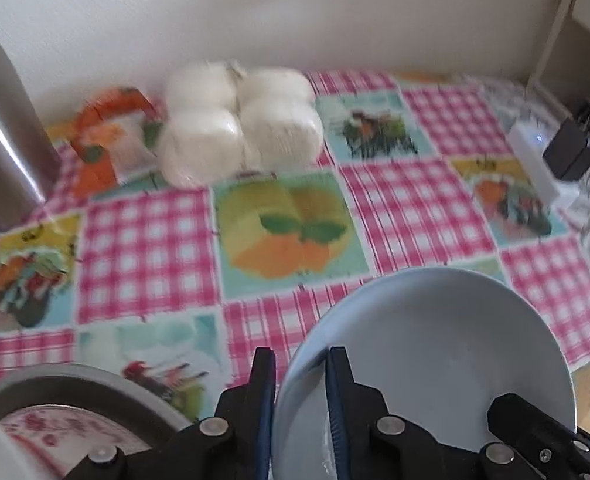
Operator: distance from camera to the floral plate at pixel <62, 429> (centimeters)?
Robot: 16.0
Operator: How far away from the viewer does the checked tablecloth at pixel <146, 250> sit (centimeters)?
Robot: 28.5
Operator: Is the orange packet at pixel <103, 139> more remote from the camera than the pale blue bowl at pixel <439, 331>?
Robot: Yep
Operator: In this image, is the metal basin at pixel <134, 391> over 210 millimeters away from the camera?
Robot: Nope
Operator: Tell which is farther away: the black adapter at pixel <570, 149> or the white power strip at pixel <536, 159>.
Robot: white power strip
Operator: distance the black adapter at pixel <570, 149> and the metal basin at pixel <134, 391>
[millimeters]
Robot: 435
